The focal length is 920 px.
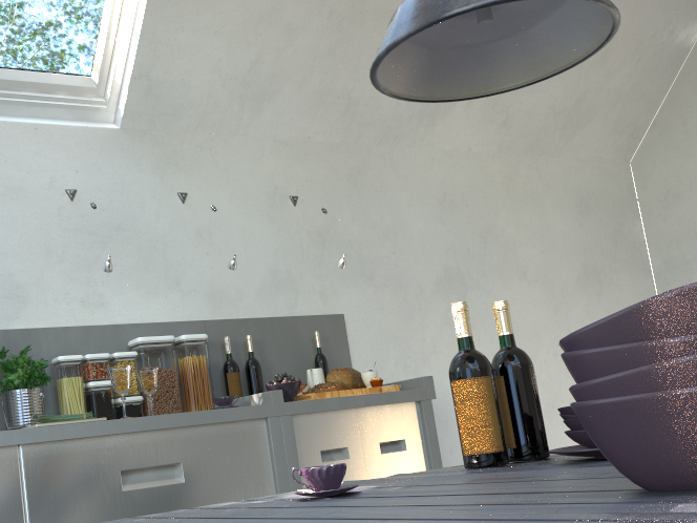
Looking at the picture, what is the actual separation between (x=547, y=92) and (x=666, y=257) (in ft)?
4.43

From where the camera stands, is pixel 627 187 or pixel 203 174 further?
pixel 627 187

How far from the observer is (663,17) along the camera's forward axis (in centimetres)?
549

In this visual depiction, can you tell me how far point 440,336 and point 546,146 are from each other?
147 cm

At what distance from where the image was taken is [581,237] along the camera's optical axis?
5.67 m

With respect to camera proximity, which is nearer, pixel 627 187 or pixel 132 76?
pixel 132 76

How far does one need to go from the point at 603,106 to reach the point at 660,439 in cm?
495

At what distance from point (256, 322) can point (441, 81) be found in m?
2.48

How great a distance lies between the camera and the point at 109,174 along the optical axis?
3949 millimetres

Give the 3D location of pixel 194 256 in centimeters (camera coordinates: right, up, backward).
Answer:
(-69, 2, -410)

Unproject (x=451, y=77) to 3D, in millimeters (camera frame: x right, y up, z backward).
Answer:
(202, 361, -1876)

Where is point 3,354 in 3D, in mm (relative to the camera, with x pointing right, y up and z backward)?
(-1360, -363, -3471)

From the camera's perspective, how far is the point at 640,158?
605 cm

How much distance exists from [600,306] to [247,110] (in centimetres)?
252

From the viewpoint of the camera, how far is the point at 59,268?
3.71 meters

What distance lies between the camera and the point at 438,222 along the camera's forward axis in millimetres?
5025

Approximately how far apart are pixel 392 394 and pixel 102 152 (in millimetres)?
1618

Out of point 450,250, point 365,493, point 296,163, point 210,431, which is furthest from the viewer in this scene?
point 450,250

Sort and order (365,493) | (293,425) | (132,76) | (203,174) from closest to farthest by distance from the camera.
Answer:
(365,493)
(293,425)
(132,76)
(203,174)

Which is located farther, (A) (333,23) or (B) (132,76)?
(A) (333,23)

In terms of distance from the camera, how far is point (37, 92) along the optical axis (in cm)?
388

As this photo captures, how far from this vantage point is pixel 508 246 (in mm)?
5294

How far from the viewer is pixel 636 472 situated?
3.32ft
